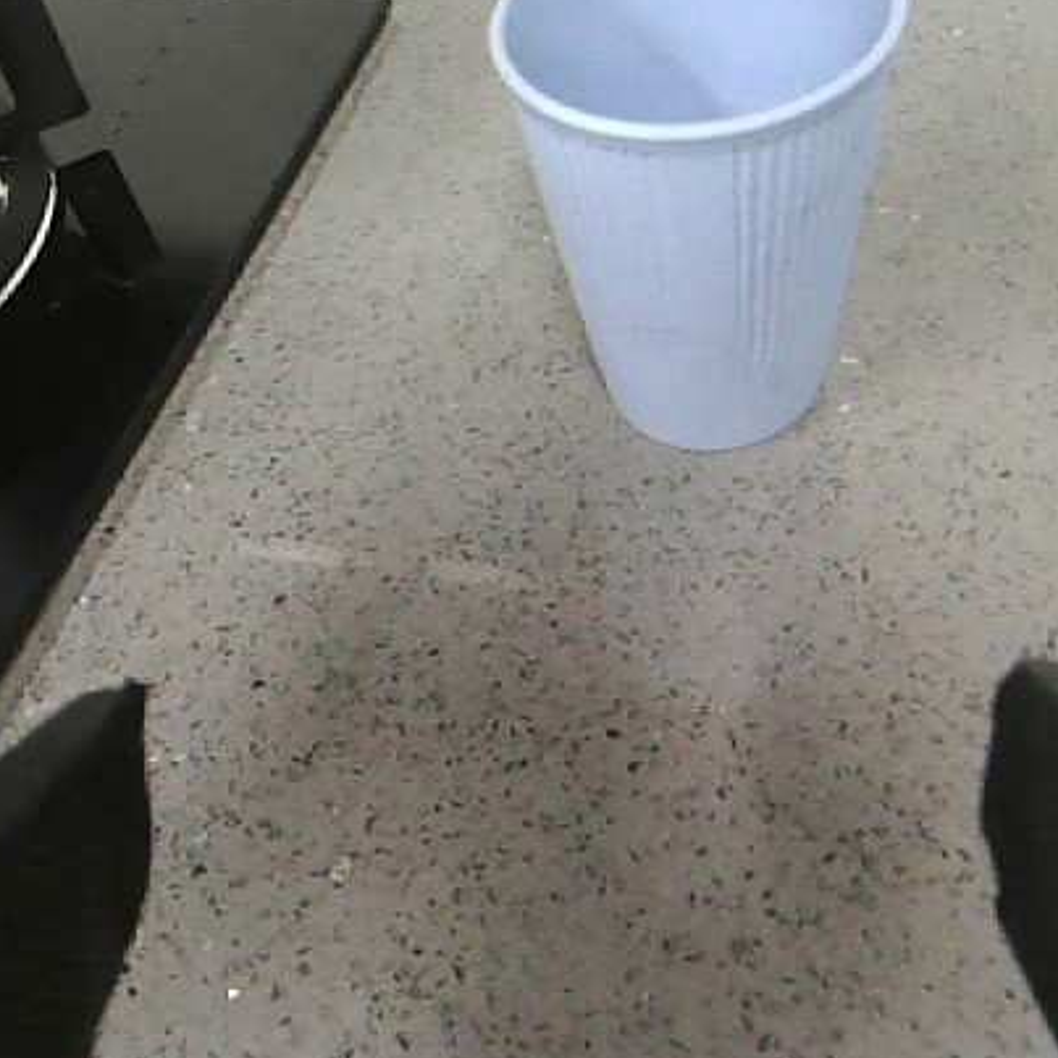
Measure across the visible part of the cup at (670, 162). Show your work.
Actual span ≈ 7.3 cm
Endpoints: (520, 129), (861, 204)
Span in the image = √((861 - 520)² + (204 - 129)²) = 349 px
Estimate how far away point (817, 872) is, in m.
0.248
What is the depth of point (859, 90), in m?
0.237
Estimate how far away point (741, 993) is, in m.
0.235
